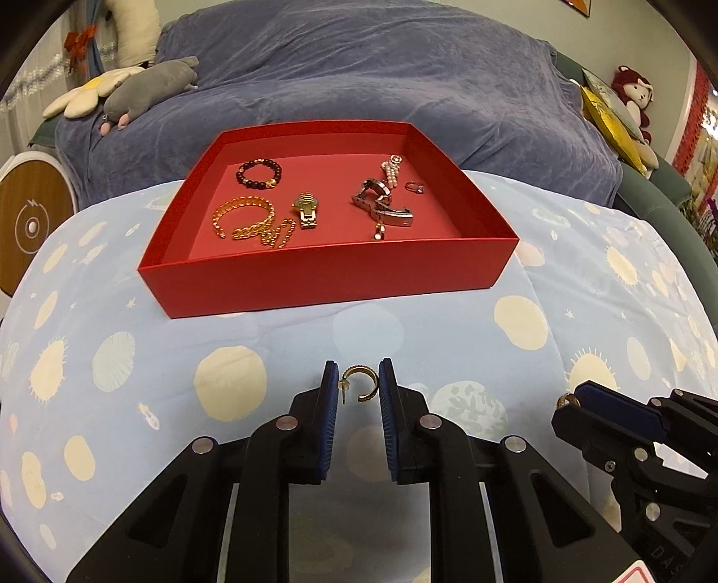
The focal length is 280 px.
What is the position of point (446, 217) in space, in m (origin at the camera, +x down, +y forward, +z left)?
(-0.080, 0.248, -0.082)

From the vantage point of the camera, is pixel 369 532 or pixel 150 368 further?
pixel 150 368

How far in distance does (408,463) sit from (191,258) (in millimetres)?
212

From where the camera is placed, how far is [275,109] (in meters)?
0.581

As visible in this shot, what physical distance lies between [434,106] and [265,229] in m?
0.687

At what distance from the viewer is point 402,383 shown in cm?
15.0

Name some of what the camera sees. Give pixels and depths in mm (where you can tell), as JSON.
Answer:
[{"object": "dark bead bracelet", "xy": [259, 174]}, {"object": "silver watch", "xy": [382, 204], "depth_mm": 236}, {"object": "blue-covered sofa", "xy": [359, 76], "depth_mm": 727}, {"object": "gold watch", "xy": [306, 209], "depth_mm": 221}, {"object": "gold hoop earring", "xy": [361, 385]}, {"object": "red tray", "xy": [323, 287], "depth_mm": 163}]

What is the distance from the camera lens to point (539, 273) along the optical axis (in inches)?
8.46

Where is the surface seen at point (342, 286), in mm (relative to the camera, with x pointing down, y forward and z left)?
(-9, 167, 11)

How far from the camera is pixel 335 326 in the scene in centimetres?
16.8

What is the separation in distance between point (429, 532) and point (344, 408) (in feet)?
0.269

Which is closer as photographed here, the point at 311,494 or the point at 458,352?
the point at 311,494

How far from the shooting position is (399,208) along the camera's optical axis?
25.1 cm

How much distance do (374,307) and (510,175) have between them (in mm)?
813

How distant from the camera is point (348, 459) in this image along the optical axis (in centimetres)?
12.2

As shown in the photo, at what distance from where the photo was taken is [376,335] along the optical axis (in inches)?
6.58

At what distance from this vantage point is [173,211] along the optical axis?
0.545 ft
